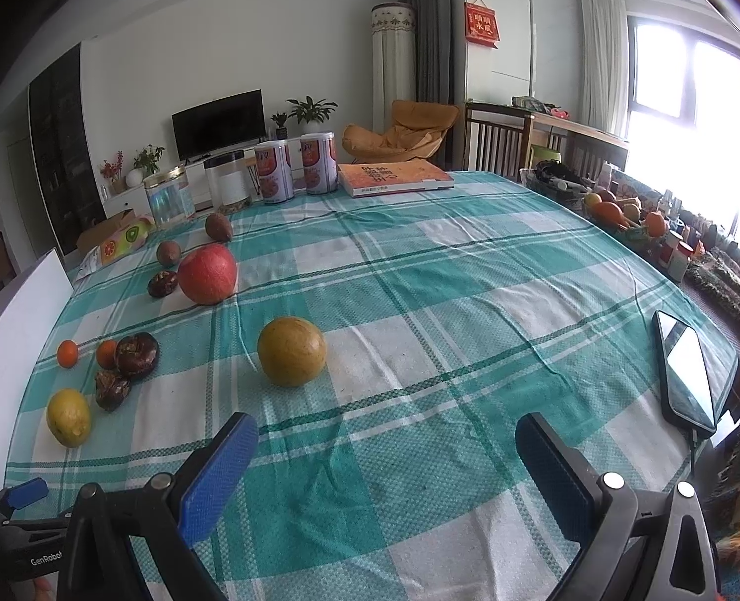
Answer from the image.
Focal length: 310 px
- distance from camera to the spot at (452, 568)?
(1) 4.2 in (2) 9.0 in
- 1
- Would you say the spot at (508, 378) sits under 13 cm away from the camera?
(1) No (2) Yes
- 1
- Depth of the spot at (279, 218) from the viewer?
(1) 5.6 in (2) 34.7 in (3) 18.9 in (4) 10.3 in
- 3
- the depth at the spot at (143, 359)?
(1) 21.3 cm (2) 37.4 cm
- 1
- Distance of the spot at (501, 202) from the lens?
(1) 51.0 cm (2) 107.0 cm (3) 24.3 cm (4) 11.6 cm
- 1
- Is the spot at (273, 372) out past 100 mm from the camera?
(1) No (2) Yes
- 2
